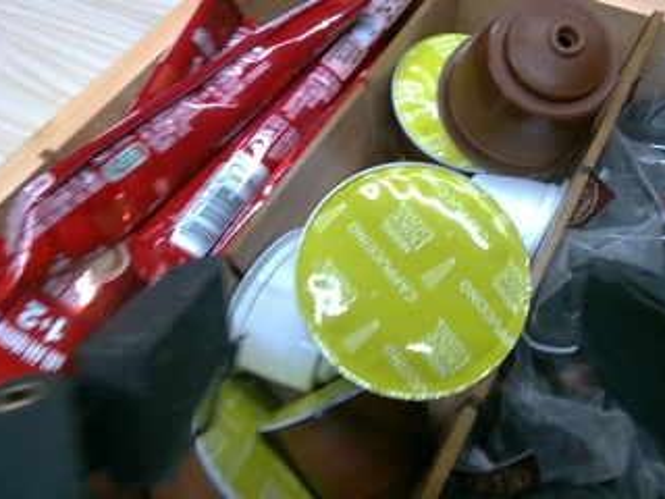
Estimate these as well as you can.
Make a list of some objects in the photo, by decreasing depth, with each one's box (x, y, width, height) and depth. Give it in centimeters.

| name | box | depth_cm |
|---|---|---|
| red coffee stick packet | [131, 0, 112, 110] | 15.0 |
| red coffee stick packet | [210, 0, 199, 260] | 12.7 |
| red coffee stick packet | [129, 0, 280, 283] | 12.6 |
| brown coffee capsule | [438, 0, 181, 179] | 12.0 |
| brown coffee capsule | [260, 389, 174, 110] | 11.5 |

